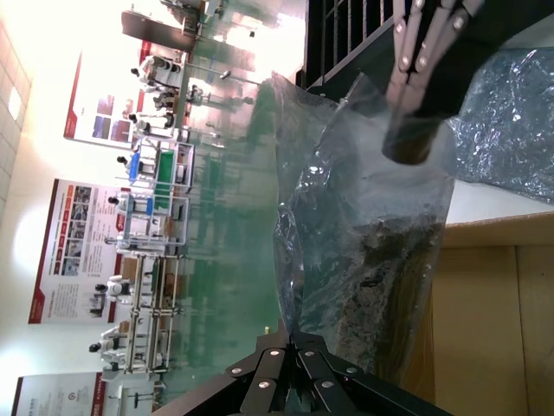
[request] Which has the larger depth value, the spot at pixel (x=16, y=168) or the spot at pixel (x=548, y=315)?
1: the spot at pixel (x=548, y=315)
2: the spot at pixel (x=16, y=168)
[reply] 2: the spot at pixel (x=16, y=168)
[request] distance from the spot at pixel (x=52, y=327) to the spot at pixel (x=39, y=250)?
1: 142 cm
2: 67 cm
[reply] 1: 142 cm
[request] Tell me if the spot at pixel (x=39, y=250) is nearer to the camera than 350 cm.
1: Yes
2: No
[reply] 2: No
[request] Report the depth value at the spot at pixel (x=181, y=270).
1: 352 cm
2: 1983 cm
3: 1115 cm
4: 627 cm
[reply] 4: 627 cm
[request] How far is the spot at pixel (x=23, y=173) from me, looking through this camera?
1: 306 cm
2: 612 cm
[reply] 2: 612 cm
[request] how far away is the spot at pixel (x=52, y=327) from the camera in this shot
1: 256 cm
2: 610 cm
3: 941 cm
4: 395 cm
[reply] 2: 610 cm
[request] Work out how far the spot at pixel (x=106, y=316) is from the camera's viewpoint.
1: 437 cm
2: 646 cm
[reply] 2: 646 cm
